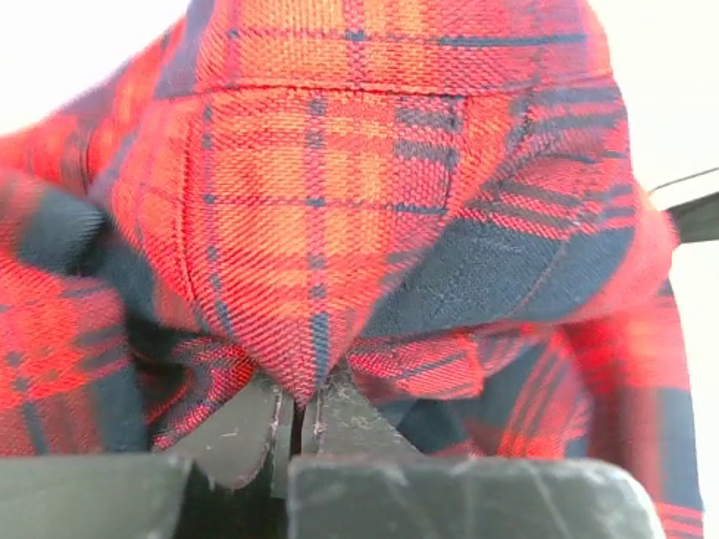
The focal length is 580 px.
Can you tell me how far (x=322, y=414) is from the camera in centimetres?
9.4

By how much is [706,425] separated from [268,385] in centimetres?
29.8

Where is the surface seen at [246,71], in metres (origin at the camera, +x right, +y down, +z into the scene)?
(-0.019, -0.033, 0.095)

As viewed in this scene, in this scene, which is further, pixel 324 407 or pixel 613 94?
pixel 613 94

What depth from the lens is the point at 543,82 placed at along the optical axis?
0.352 feet

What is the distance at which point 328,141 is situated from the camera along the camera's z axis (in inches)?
3.74

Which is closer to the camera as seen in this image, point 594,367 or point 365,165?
point 365,165

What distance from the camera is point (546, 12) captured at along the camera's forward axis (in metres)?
0.10

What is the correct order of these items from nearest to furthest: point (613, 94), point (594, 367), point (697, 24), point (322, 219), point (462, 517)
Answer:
point (462, 517)
point (322, 219)
point (613, 94)
point (594, 367)
point (697, 24)

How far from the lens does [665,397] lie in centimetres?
20.7

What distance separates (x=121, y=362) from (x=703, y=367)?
322mm

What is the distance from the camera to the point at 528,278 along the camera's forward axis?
0.402 ft

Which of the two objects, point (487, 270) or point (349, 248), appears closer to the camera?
point (349, 248)

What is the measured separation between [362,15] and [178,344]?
0.08 metres

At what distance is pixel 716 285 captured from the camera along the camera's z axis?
13.80 inches

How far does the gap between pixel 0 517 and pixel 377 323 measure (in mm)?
95

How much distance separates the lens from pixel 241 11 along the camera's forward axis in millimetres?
96

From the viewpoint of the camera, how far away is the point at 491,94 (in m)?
0.10

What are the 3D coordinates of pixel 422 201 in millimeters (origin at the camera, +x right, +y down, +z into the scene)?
(11, -12, 101)

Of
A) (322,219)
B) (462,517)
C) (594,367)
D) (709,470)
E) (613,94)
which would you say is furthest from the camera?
(709,470)

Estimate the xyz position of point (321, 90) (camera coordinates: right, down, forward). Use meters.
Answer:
(-0.006, -0.029, 0.094)

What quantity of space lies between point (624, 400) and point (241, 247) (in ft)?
0.55
